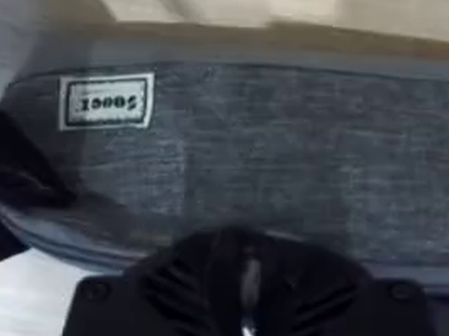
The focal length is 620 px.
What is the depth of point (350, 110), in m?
0.219
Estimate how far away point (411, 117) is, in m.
0.211
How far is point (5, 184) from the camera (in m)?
0.199
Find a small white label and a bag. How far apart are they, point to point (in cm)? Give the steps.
Small white label: at (105, 100), depth ≈ 23.0 cm
Bag: at (404, 157), depth ≈ 20.7 cm
Offset across the image ≈ 10.8 cm
Depth offset = 23.0 - 20.7 = 2.3 cm
Total distance = √(offset across the image² + depth offset²) = √(10.8² + 2.3²) = 11.0 cm
